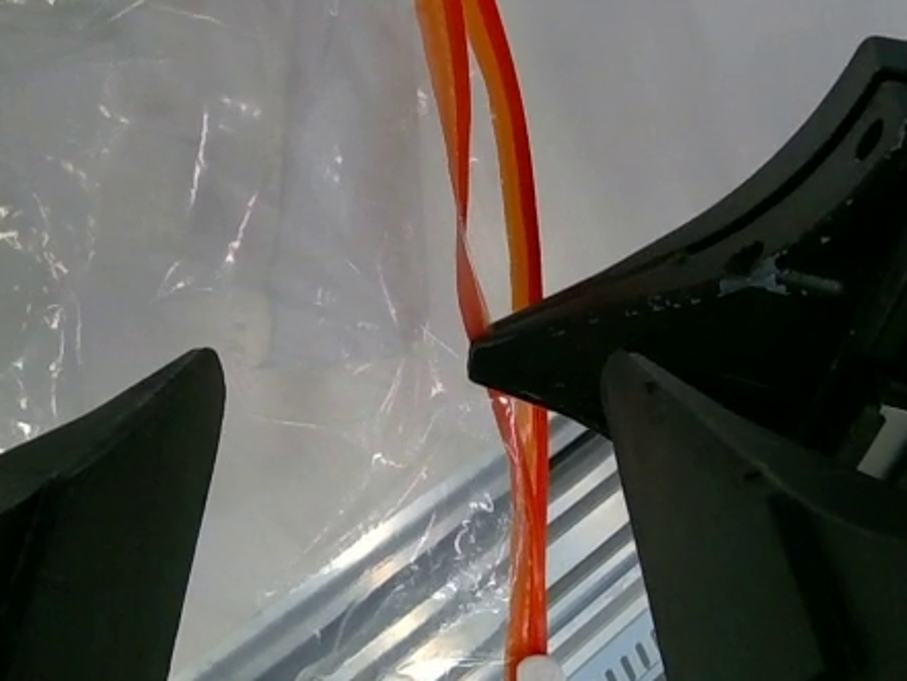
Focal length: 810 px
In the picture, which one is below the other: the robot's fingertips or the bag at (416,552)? The bag at (416,552).
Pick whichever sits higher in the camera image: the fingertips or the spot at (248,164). The spot at (248,164).
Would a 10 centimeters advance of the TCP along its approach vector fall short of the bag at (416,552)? No.
